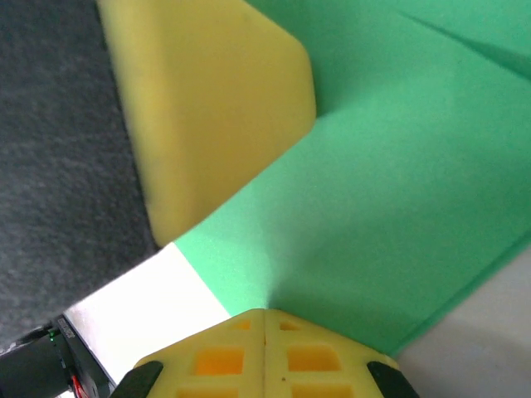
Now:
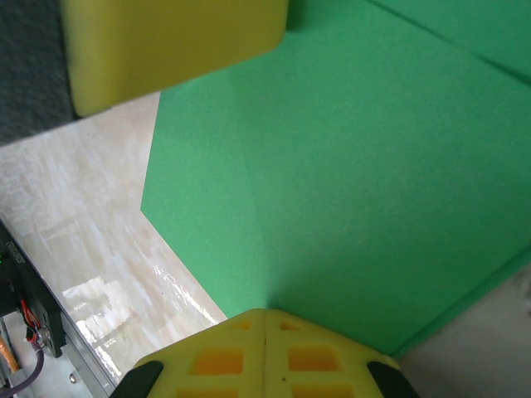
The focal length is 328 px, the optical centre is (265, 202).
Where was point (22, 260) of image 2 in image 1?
[72, 335]
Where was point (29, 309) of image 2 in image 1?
[80, 386]
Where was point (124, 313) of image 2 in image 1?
hidden
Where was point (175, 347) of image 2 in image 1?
on the gripper
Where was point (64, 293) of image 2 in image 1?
[110, 359]
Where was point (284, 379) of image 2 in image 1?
on the gripper
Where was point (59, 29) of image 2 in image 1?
moved
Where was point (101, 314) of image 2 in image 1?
hidden
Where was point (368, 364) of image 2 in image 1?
on the gripper
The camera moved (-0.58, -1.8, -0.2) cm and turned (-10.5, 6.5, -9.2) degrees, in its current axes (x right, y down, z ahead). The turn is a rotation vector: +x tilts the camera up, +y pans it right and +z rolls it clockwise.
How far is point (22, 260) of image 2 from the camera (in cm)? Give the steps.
In image 1: (72, 335)
Lens distortion: small
With the camera's turn undone = (72, 335) rotated by (10.5, -6.5, 9.2) degrees = (14, 241)
Parallax in y = 241 − 260 = -19 px
Pixels from centre = 241 − 202 = 39 px
Depth = (focal length × move down − pixels from centre × move ahead) ÷ parallax = (328 × (-1.8) − 39 × (-0.2)) ÷ (-19) = (-590.4 − (-7.8)) ÷ (-19) = -582.6 ÷ (-19) = 30.7 cm
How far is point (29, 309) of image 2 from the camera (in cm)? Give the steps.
In image 1: (80, 386)
Lens distortion: small
With the camera's turn undone = (80, 386) rotated by (10.5, -6.5, 9.2) degrees = (21, 291)
Parallax in y = 291 − 309 = -18 px
Pixels from centre = 291 − 202 = 89 px
Depth = (focal length × move down − pixels from centre × move ahead) ÷ parallax = (328 × (-1.8) − 89 × (-0.2)) ÷ (-18) = (-590.4 − (-17.8)) ÷ (-18) = -572.6 ÷ (-18) = 31.8 cm
